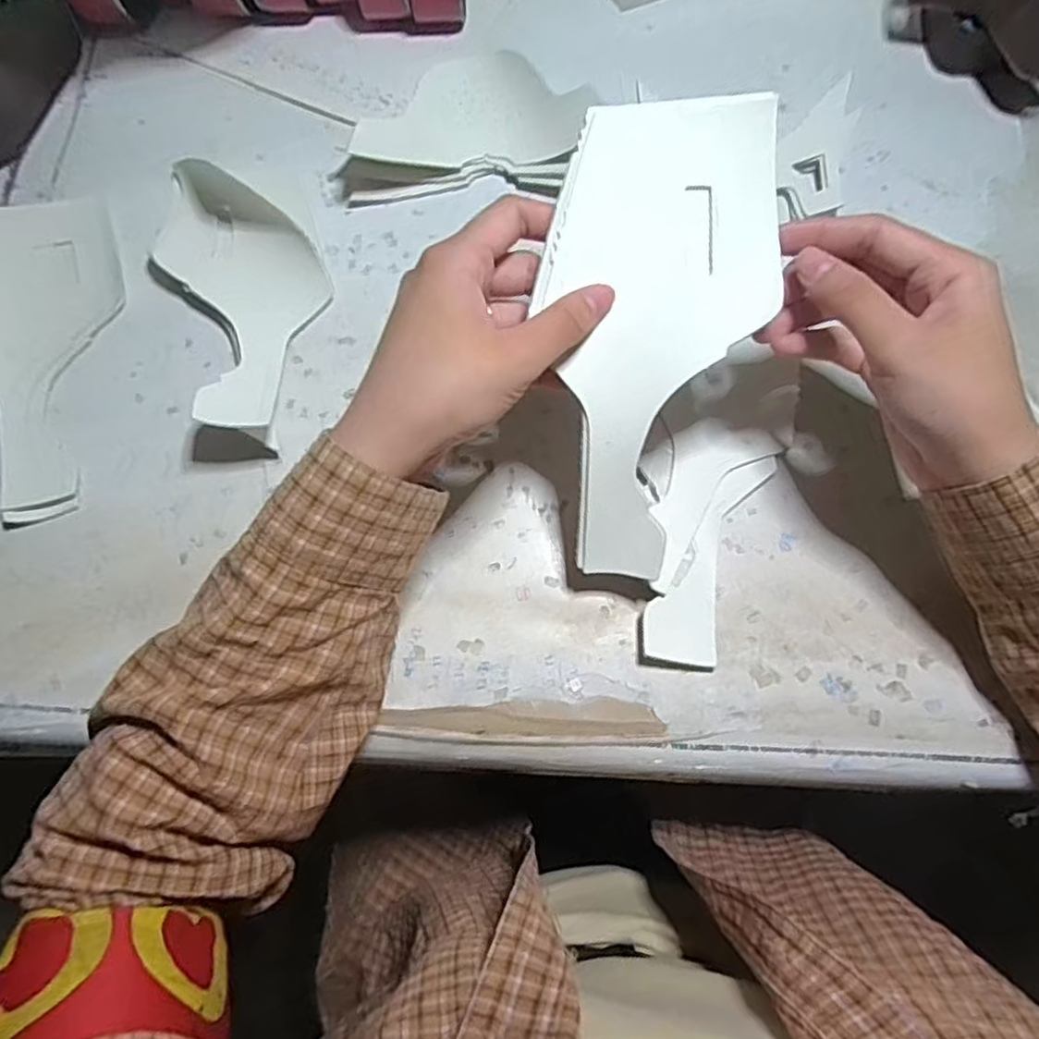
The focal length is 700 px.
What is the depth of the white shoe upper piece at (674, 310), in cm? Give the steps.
Edges: (638, 104), (653, 582)
Physical span ≈ 19.9 cm
Span in the image = √((653 - 638)² + (582 - 104)²) = 478 px
Depth = focal length · physical span / span in the image = 700 · 19.9 / 478 = 29.1 cm
